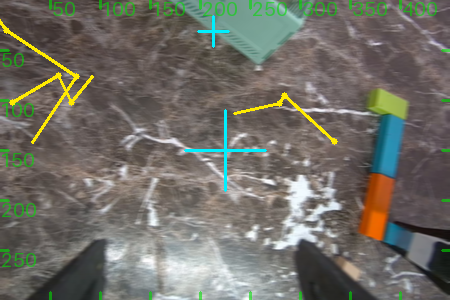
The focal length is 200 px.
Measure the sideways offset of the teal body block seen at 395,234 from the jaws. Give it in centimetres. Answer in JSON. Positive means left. {"left_cm": -28.3}
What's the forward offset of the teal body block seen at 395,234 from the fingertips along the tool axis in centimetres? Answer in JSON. {"estimate_cm": 13.6}
